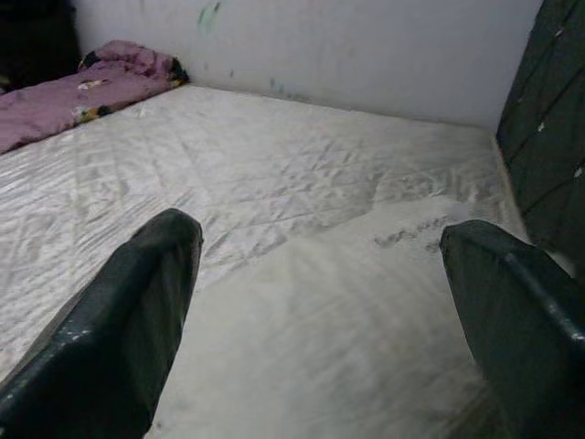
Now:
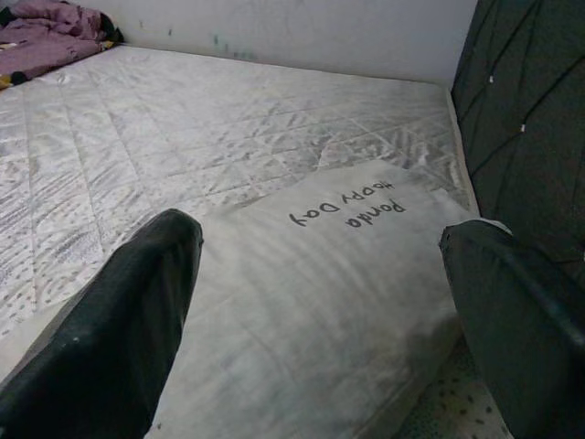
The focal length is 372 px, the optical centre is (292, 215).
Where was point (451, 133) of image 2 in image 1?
[498, 175]
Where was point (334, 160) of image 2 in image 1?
[388, 195]
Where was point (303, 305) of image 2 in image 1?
[395, 313]
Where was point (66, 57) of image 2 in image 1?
[141, 93]
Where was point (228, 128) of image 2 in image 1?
[290, 162]
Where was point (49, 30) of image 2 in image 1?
[126, 71]
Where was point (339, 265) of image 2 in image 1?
[422, 283]
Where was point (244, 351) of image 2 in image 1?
[351, 347]
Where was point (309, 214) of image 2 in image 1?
[389, 239]
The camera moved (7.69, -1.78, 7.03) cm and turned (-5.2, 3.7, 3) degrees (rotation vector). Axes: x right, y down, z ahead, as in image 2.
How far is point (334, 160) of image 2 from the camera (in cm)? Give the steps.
In image 1: (388, 195)
Lens distortion: small
Without the rotation = (388, 195) rotated by (5.2, -3.7, -3) degrees = (362, 157)
Disparity in x = 362 - 334 = 28 px
Pixels from centre = 362 - 292 = 70 px
Depth = (focal length * move right - pixels from centre * move ahead) / disparity = (372 * 7.69 - 70 * 7.03) / 28 = (2860.68 - 492.1) / 28 = 2368.58 / 28 = 84.6 cm
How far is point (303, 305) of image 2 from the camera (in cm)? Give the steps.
In image 1: (395, 313)
Lens distortion: small
Without the rotation = (395, 313) rotated by (5.2, -3.7, -3) degrees = (372, 272)
Disparity in x = 372 - 303 = 69 px
Pixels from centre = 372 - 292 = 80 px
Depth = (focal length * move right - pixels from centre * move ahead) / disparity = (372 * 7.69 - 80 * 7.03) / 69 = (2860.68 - 562.4) / 69 = 2298.28 / 69 = 33.3 cm
